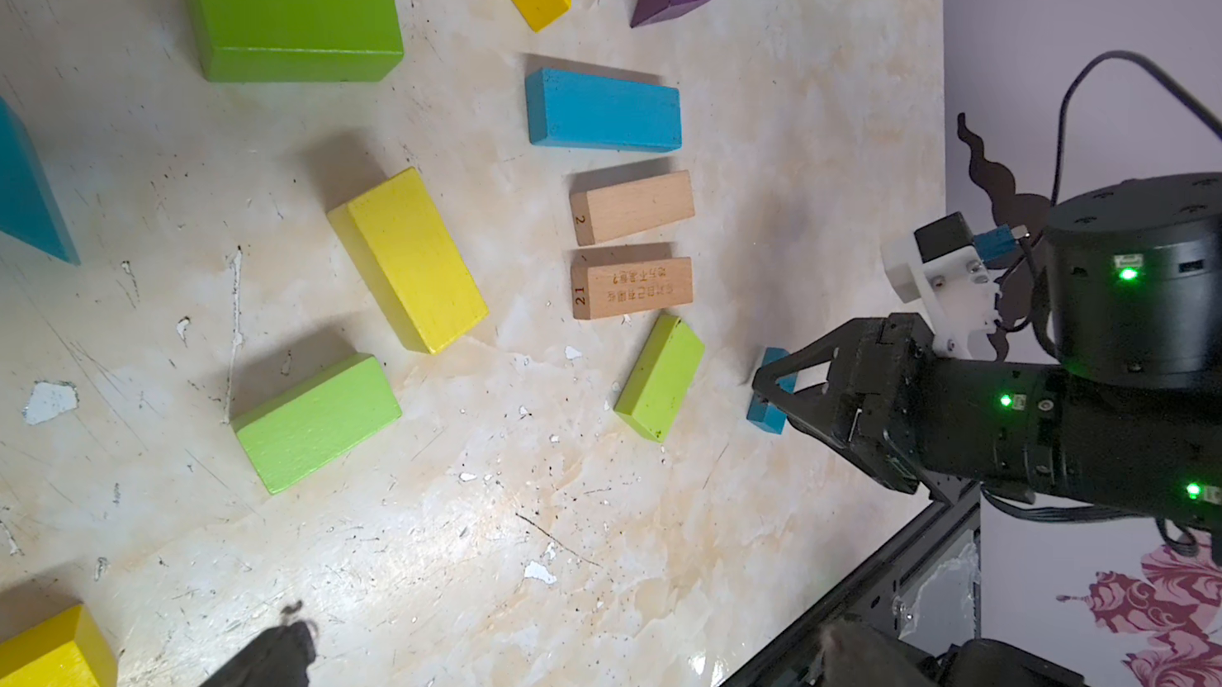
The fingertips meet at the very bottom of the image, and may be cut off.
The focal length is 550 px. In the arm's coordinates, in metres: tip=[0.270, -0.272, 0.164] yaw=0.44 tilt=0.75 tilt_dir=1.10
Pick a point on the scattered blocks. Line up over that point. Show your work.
Scattered blocks: at (405, 258)
Spot straight below the gripper: (329, 473)
Error right in the image ≈ 0.021 m
Error up in the image ≈ 0.077 m
Image right, in the arm's axes = (cos(yaw), sin(yaw)) = (cos(0.44), sin(0.44)) = (0.905, 0.426)
Image up, in the arm's axes = (-sin(yaw), cos(yaw)) = (-0.426, 0.905)
Move = error right · image right + error up · image up = 0.021 · (0.905, 0.426) + 0.077 · (-0.426, 0.905) = (-0.014, 0.079) m
New position = tip + move = (0.270, -0.272) + (-0.014, 0.079) = (0.256, -0.193) m
Distance to move = √((-0.014)² + 0.079²) = 0.080 m
Already lined up (within 0.02 m)? 0.080 ≥ 0.02, so no
